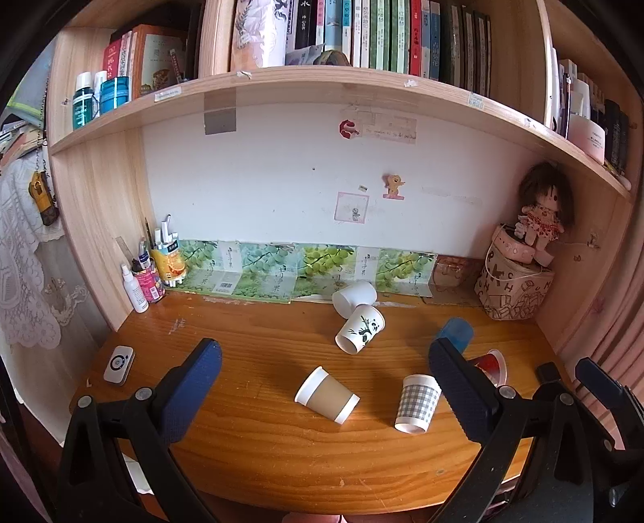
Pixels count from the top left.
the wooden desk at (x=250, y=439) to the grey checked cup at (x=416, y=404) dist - 259 millimetres
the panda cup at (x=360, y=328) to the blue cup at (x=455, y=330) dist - 198 millimetres
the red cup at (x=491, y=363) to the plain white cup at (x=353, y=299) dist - 312 millimetres
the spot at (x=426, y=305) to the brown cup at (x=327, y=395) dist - 376 millimetres
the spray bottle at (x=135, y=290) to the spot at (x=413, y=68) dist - 718 millimetres
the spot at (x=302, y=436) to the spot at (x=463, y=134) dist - 665 millimetres
